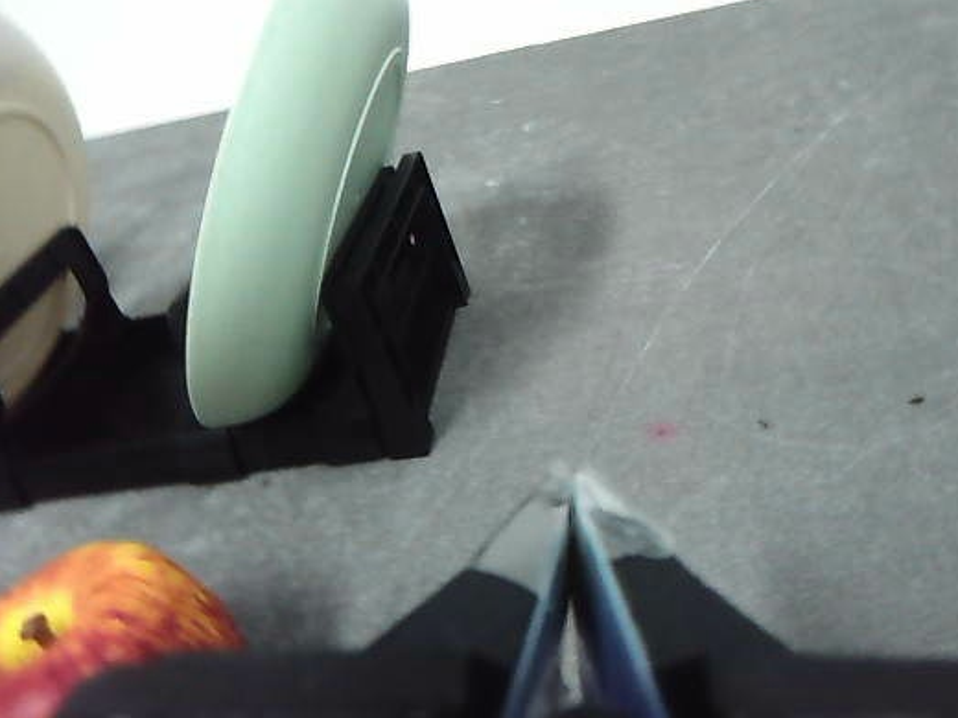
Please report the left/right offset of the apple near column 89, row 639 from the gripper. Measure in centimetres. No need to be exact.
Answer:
left: 12 centimetres
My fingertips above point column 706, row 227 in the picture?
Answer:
no
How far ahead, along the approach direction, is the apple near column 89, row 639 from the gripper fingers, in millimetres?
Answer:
45 millimetres
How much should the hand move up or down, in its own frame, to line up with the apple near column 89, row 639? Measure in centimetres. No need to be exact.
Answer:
down: 7 centimetres
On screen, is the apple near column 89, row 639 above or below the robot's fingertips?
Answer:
below
